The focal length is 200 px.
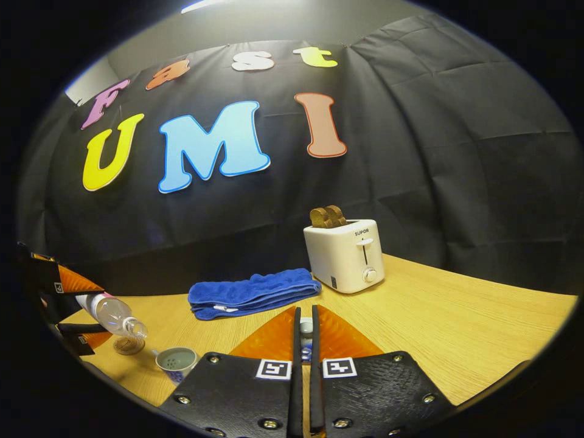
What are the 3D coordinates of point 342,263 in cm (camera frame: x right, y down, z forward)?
(10.2, 10.4, 37.8)

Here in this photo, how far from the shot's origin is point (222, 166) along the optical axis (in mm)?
574

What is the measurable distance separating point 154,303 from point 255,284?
0.38 metres

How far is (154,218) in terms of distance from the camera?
52.7cm

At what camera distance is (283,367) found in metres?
0.06

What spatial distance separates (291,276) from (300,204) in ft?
0.85

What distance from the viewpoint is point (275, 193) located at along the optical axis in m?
0.61

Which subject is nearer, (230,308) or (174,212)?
(230,308)

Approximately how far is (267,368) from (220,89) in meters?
0.90

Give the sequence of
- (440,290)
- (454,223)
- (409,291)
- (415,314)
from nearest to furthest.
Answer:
(415,314) < (440,290) < (409,291) < (454,223)

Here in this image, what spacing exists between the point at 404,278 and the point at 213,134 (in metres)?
0.74

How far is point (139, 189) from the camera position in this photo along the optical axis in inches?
20.15

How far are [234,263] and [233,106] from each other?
2.089 feet

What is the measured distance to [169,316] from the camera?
37.6 centimetres

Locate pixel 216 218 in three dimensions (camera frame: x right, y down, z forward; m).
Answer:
(-0.235, -0.004, 0.570)

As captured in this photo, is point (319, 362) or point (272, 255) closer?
point (319, 362)

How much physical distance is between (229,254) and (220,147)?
396 millimetres

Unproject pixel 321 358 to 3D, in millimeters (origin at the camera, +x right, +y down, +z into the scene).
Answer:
(13, 78, 72)

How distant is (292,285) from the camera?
17.05 inches

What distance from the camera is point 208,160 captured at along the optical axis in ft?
1.85

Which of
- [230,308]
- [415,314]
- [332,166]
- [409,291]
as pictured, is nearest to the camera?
[415,314]

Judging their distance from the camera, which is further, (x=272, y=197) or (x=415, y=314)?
(x=272, y=197)

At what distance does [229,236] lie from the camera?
1.897 feet
